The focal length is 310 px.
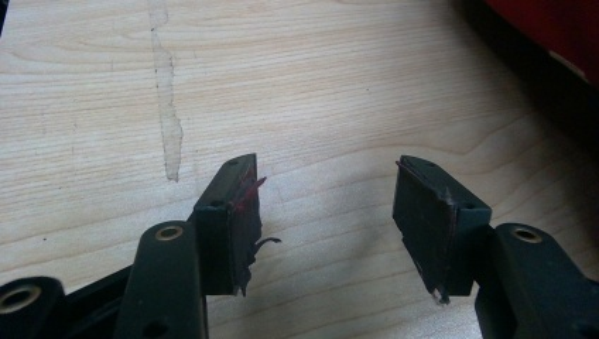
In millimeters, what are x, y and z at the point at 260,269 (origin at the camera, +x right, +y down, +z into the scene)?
(-14, 35, 107)

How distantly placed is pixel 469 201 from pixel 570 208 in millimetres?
82

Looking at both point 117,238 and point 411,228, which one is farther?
point 117,238

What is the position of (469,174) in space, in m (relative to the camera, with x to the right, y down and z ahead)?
(0.070, 0.002, 0.125)

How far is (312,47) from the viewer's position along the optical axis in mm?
156

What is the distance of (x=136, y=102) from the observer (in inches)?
5.48

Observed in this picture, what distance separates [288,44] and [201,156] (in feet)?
0.245

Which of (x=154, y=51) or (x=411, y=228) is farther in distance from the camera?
(x=154, y=51)

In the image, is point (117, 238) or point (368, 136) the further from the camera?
point (368, 136)

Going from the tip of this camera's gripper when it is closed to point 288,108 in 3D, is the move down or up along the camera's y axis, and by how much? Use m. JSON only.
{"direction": "up", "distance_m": 0.035}

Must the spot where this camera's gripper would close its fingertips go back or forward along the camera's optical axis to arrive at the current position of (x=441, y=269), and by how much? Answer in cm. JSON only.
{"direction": "back", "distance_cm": 4.1}

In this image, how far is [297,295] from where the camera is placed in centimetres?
10.3

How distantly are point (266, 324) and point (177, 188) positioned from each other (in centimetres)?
6.1

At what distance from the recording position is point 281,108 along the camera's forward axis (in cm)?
13.9

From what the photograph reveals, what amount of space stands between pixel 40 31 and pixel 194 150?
0.115 metres

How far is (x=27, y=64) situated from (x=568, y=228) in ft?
0.813

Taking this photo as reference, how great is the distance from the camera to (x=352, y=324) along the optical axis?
0.100 metres

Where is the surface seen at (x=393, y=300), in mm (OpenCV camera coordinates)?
(32, 44, 103)

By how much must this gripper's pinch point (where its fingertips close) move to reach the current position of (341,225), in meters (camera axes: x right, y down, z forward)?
(0.006, 0.013, 0.001)

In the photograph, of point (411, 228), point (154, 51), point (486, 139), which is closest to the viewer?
point (411, 228)

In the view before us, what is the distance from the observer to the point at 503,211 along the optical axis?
0.118 m

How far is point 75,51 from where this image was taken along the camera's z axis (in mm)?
153

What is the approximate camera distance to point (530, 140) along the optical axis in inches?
5.22

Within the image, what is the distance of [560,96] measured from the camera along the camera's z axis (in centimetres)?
14.4

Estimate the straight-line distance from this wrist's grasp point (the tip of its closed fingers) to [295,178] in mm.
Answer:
15

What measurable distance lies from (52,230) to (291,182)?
0.090m

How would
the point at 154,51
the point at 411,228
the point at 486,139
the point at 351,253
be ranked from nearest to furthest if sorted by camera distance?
the point at 411,228, the point at 351,253, the point at 486,139, the point at 154,51
